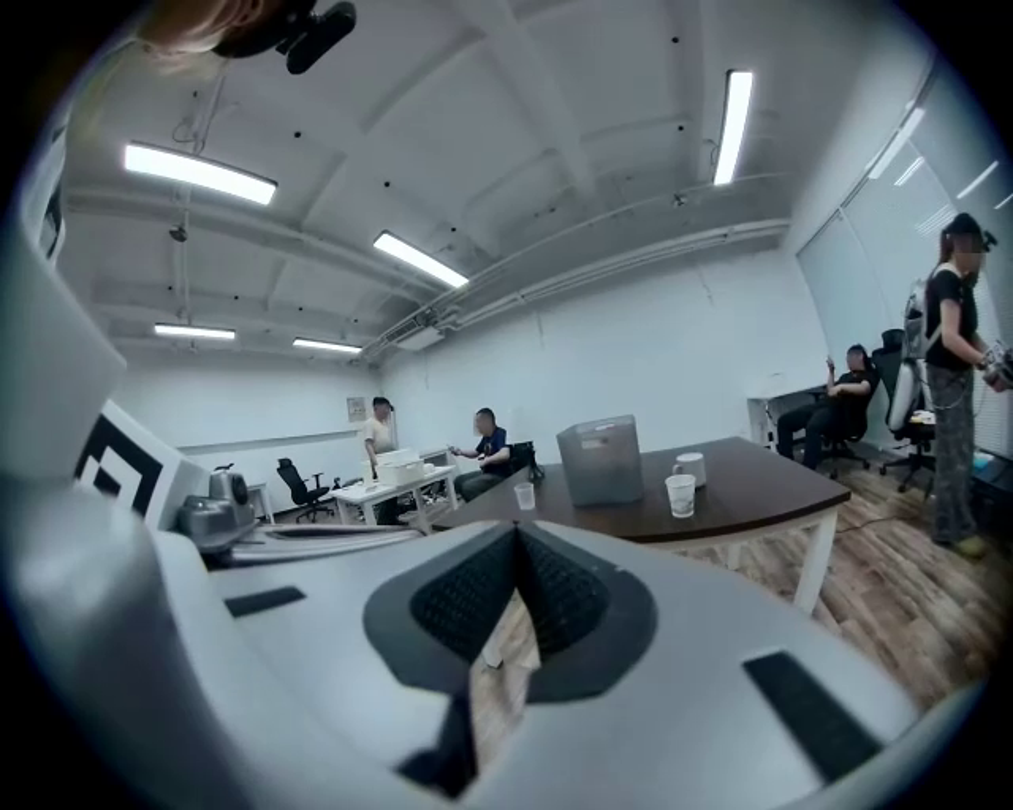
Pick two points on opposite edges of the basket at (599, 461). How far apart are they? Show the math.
Real span ~ 23.1 cm
Opposite edges: (563, 469), (640, 457)
Span in pixels = sqrt((640 - 563)**2 + (469 - 457)**2) = 78 px
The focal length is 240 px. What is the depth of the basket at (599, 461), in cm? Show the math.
Depth = focal length * real span / span in pixels = 240 * 23.1 / 78 = 71.1 cm
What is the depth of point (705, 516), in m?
0.451
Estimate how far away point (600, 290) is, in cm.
319.9
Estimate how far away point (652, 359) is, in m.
2.900
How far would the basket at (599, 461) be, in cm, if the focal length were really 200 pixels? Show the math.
Depth = focal length * real span / span in pixels = 200 * 23.1 / 78 = 59.2 cm
